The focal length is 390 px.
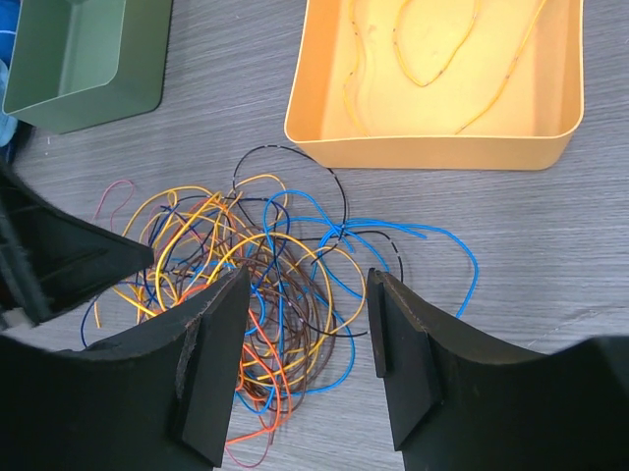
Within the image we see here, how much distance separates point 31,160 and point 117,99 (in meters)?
0.20

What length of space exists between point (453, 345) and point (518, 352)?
0.01 metres

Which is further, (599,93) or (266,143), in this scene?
(266,143)

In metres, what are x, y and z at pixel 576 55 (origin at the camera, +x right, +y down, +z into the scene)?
(0.148, -0.102, 0.216)

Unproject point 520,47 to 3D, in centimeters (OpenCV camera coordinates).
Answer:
(14.8, -13.6, 27.7)

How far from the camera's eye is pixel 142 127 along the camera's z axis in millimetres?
421

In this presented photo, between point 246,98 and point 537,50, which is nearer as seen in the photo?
point 537,50

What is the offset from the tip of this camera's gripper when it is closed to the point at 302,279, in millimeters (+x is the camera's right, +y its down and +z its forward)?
(-8, 18, 162)

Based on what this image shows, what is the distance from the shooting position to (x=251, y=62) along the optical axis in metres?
0.38

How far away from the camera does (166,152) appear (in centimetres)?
40.0

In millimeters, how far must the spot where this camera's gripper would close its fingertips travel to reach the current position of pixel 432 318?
63

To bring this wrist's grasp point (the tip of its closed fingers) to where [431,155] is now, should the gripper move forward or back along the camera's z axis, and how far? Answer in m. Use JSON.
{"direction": "forward", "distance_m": 0.111}

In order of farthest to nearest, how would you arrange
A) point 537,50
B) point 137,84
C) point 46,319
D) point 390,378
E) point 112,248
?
point 137,84, point 537,50, point 112,248, point 46,319, point 390,378

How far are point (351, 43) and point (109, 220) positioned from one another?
1.007 ft

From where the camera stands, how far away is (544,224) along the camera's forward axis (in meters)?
0.25

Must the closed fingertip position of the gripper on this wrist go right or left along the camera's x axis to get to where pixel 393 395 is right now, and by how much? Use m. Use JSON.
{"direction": "right", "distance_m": 0.026}

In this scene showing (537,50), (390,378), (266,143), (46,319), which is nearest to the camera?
(390,378)

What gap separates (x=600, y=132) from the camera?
24.9 cm

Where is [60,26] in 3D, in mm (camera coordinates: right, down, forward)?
(-334, -274, 498)

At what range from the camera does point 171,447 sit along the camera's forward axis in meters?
0.08

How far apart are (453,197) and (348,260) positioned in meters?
0.09

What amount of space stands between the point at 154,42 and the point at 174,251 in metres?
0.23

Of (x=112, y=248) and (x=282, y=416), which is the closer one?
(x=112, y=248)

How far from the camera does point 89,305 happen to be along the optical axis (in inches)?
15.83

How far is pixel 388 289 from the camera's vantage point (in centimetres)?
12.2

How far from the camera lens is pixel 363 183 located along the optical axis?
1.008 ft

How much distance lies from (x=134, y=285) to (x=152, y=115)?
0.18 meters
